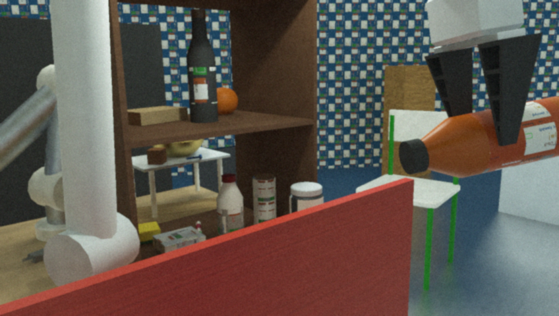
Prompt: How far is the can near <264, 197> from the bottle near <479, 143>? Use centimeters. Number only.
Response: 66.2

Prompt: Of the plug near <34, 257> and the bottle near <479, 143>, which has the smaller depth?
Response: bottle

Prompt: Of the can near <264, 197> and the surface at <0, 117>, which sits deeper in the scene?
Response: surface at <0, 117>

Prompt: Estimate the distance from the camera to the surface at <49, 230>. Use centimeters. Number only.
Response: 99.1

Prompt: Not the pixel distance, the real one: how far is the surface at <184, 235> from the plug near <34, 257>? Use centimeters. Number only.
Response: 31.0

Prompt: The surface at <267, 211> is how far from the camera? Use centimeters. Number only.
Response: 98.4

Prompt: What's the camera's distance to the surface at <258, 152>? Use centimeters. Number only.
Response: 110.4

